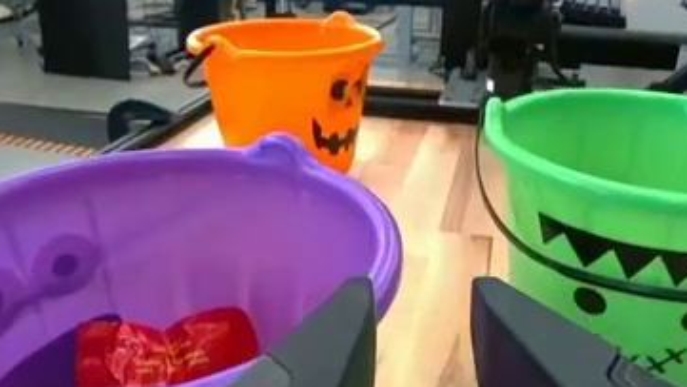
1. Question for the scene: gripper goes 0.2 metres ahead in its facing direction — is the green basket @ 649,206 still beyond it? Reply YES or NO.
NO
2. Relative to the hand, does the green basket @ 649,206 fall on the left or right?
The answer is right.
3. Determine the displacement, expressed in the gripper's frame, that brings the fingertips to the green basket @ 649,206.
Move 0.104 metres right, 0.035 metres down and 0.138 metres forward.
